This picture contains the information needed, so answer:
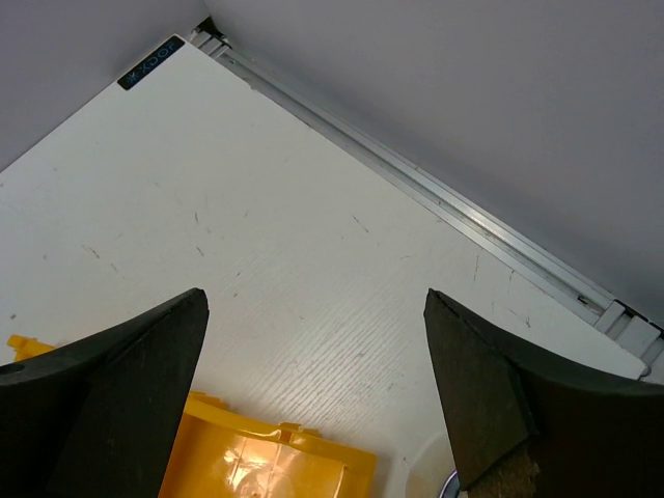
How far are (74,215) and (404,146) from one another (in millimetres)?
404

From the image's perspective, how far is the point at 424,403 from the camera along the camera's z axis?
0.329 meters

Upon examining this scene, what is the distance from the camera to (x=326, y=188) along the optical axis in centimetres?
43.2

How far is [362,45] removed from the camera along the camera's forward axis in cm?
38.2

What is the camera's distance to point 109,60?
0.562 metres

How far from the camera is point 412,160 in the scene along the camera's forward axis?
45.1cm

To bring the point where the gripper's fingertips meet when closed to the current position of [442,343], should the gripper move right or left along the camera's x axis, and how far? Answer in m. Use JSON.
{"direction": "right", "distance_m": 0.041}

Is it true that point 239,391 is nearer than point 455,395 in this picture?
No

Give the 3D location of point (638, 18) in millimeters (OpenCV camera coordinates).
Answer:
(154, -119, 202)

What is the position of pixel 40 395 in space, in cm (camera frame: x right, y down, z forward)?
(-4.7, 2.3, 6.4)

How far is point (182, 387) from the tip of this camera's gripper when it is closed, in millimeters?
53

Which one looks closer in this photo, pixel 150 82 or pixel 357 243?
pixel 357 243

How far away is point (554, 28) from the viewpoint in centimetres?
23.6

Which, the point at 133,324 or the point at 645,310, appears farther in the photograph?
the point at 645,310

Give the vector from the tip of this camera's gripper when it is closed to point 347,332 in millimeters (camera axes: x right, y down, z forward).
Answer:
(20, 53, 216)

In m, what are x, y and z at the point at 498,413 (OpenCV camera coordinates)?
(0.035, 0.034, 0.086)

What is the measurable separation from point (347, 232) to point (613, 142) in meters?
0.228

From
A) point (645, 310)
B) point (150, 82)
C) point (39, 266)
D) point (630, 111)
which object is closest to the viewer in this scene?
point (630, 111)

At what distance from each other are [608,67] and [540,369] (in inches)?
9.11

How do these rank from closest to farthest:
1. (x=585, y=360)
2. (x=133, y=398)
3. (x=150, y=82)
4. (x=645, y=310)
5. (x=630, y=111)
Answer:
(x=133, y=398) → (x=630, y=111) → (x=585, y=360) → (x=645, y=310) → (x=150, y=82)

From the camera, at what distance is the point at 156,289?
42.5 centimetres

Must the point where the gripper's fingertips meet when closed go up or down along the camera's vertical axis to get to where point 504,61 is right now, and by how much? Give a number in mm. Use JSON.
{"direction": "up", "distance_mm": 150}

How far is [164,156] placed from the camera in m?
0.500

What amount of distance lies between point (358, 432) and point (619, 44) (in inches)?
12.29

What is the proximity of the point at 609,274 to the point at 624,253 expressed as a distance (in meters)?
0.032

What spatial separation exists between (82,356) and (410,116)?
384 millimetres

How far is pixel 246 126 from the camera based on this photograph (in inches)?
19.36
